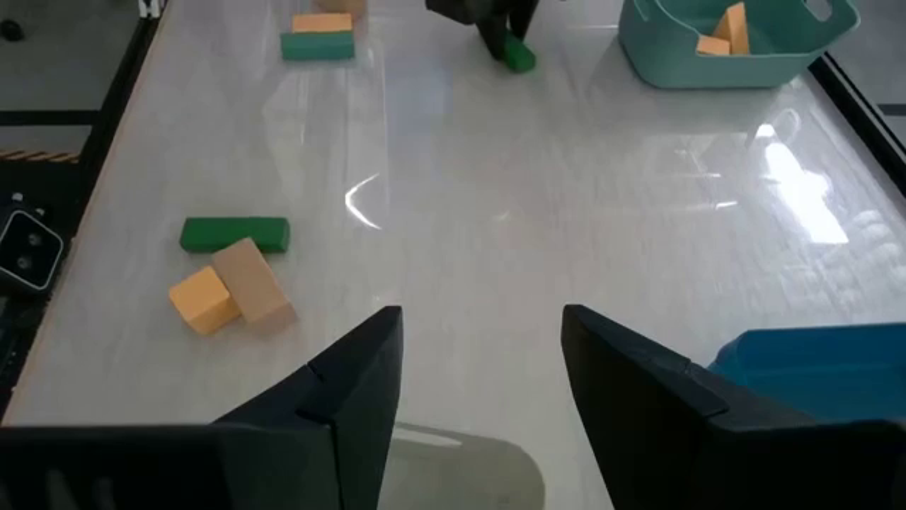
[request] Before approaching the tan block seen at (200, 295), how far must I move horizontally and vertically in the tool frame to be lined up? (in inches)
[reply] In the gripper's own frame, pointing the fingers straight at the tan block seen at (200, 295) calls for a shift of 6.7 inches to the left and 2.9 inches down.
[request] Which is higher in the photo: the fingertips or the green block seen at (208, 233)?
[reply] In the photo, the green block seen at (208, 233) appears higher than the fingertips.
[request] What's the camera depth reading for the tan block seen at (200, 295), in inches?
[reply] Looks like 11.6 inches.
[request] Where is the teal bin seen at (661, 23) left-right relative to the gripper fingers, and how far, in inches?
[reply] 7.3 inches to the right, roughly.
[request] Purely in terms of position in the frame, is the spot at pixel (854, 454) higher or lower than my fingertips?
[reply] In the frame, the spot at pixel (854, 454) appears lower than the fingertips.
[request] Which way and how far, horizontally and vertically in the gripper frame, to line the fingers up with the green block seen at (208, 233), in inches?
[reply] The in-plane displacement from the gripper axis to the green block seen at (208, 233) amounts to 7.4 inches to the left and 2.0 inches down.
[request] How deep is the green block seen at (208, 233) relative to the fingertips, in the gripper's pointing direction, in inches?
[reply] 8.8 inches.
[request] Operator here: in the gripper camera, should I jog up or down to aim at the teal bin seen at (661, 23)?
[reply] Head up to aim at the teal bin seen at (661, 23).
